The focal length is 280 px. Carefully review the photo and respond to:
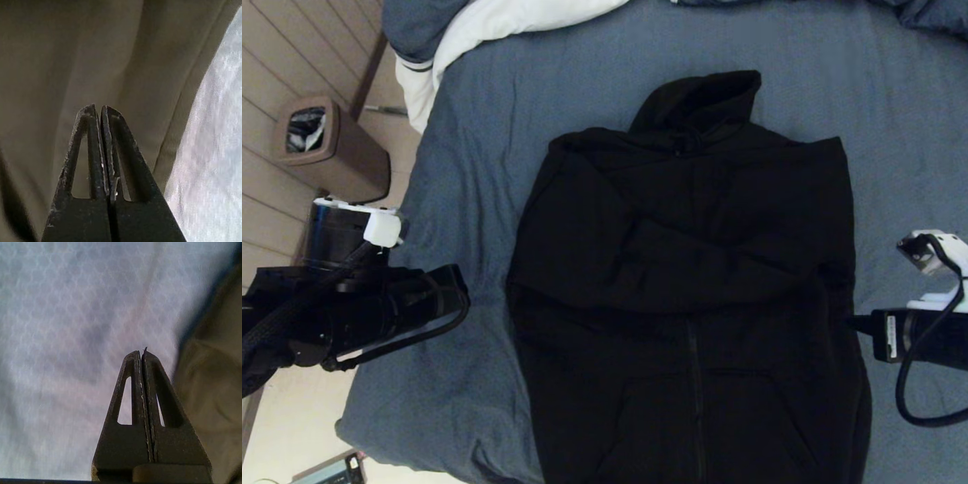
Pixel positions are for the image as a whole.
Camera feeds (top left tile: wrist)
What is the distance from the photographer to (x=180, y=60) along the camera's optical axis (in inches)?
6.31

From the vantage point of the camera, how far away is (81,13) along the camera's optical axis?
5.83 inches

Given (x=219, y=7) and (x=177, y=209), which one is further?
(x=177, y=209)

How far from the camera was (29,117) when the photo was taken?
17.7 cm

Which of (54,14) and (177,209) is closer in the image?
(54,14)

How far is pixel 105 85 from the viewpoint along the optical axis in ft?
0.53

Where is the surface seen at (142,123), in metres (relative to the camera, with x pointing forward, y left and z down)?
(0.172, -0.012, 0.001)

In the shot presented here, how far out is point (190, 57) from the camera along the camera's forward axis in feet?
0.52

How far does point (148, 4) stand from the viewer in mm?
149

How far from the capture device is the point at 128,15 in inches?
5.80

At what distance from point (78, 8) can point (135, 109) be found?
6.5 cm

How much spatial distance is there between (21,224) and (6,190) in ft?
0.11

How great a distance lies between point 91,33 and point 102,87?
31 millimetres

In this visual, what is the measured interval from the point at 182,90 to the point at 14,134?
11.2 centimetres

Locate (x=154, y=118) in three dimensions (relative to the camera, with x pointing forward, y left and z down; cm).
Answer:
(17.1, -1.9, -0.2)

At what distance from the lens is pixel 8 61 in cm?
16.1

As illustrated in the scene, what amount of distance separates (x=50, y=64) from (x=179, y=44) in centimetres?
7.4

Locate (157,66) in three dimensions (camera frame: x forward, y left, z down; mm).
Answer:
(162, -20, -31)

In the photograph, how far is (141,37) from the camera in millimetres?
156

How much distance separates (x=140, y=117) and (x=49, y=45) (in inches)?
2.69

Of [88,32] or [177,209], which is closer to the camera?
[88,32]
